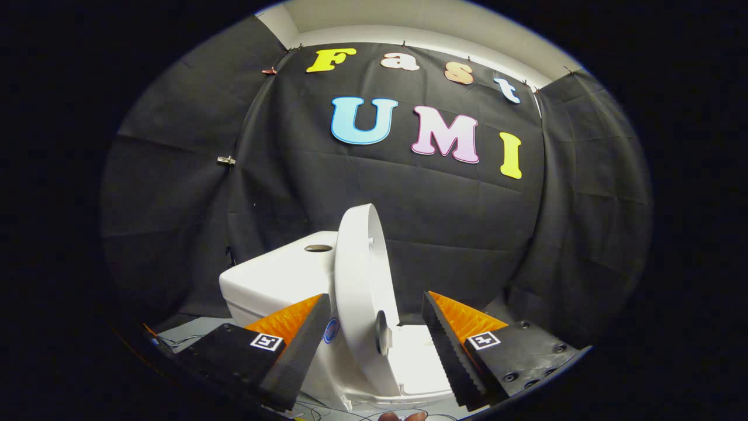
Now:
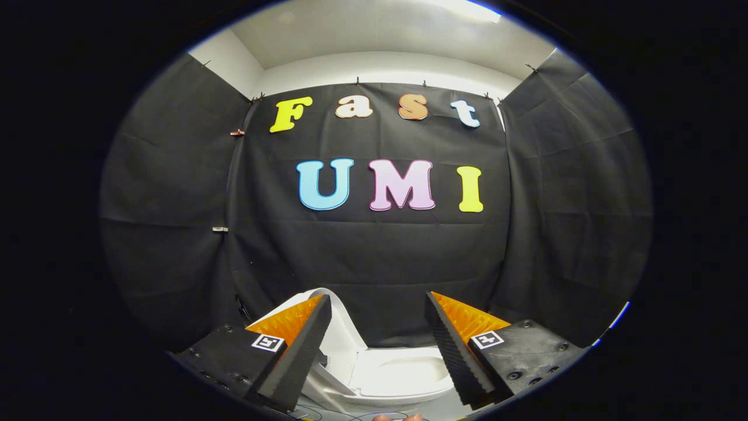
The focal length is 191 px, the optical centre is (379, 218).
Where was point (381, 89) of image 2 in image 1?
[428, 53]
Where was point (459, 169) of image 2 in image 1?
[502, 134]
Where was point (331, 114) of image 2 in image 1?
[375, 64]
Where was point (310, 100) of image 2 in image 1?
[353, 51]
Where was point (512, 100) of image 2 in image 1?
[549, 90]
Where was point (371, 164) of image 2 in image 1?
[417, 108]
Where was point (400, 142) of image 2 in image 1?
[446, 98]
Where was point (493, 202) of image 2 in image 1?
[530, 173]
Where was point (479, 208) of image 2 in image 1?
[518, 175]
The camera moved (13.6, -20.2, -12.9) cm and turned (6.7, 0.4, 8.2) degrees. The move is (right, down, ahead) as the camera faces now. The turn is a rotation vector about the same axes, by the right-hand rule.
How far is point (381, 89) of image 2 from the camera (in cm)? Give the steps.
Match in image 1: (428, 53)
Lens distortion: too large to triangulate
Depth by eye ≈ 106.2 cm
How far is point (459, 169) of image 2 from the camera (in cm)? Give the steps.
Match in image 1: (502, 134)
Lens distortion: too large to triangulate
Depth by eye ≈ 100.1 cm
